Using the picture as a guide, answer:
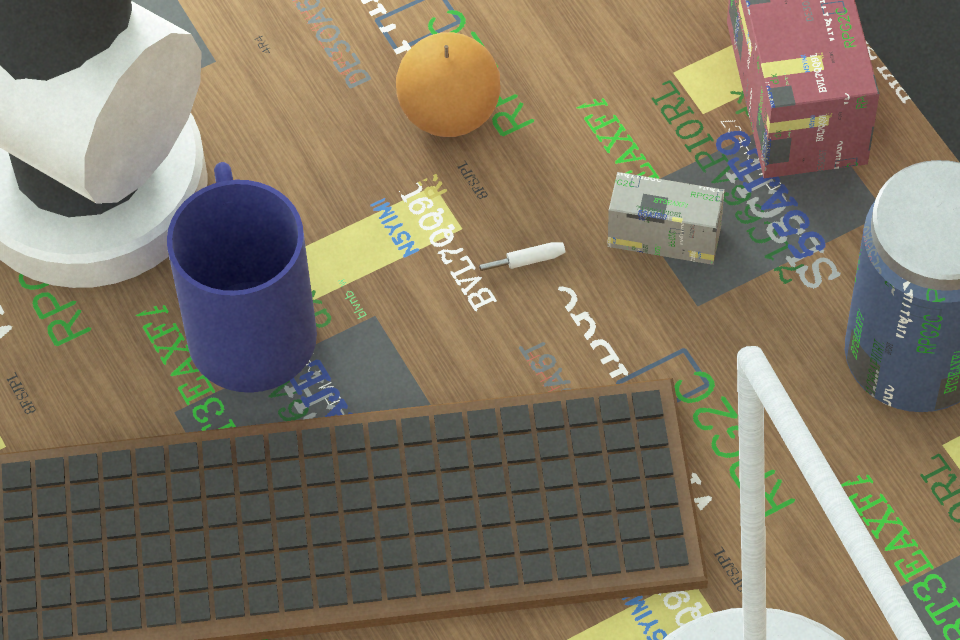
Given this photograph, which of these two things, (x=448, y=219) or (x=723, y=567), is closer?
(x=723, y=567)

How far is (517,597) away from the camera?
1636 mm

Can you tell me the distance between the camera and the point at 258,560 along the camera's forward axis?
1.648 metres

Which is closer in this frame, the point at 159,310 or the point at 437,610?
the point at 437,610

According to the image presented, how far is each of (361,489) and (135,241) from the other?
207mm

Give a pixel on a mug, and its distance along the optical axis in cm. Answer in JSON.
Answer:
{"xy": [243, 255], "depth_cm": 173.0}

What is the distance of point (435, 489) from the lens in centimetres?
166.8

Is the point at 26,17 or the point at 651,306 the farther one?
the point at 651,306

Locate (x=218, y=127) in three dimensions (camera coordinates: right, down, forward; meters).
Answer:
(-0.160, -0.118, 1.818)

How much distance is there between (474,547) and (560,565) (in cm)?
4.9

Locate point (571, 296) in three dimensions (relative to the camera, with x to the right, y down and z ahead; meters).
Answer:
(0.054, -0.014, 1.751)

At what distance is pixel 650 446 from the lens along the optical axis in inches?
66.19

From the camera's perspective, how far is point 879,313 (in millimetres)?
1633

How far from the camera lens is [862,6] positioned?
110.61 inches

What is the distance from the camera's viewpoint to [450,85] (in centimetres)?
176.4

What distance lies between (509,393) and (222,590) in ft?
0.682

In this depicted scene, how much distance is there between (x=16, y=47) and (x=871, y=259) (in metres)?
0.480

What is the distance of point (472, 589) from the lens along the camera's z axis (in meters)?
1.638
